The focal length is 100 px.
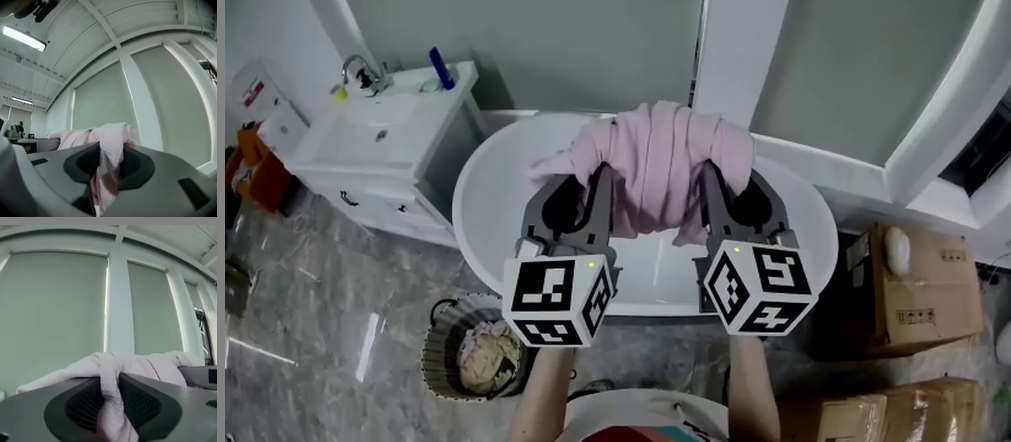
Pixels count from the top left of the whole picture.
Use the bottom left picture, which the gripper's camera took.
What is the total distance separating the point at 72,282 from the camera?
1.035 meters

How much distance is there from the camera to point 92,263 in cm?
116.2

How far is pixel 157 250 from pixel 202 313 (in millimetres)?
1418

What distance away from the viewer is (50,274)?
3.280 ft

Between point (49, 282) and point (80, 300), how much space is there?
0.444 m

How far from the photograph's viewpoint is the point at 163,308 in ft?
3.919

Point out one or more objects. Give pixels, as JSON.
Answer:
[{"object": "cloth", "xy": [114, 410]}]

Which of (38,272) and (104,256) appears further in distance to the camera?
(104,256)

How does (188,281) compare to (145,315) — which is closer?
(145,315)

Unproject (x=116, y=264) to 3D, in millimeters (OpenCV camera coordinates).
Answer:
(98, -824, 1039)

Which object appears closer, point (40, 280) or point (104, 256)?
point (40, 280)

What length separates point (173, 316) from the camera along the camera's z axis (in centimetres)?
119.9

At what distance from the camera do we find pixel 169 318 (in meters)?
1.174

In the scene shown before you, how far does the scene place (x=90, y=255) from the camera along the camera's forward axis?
1.189 meters

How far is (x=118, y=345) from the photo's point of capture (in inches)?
31.81

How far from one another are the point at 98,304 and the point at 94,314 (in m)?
0.126

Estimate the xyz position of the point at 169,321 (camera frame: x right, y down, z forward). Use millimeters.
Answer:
(785, -149, 1166)

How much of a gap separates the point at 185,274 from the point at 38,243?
248.1 cm
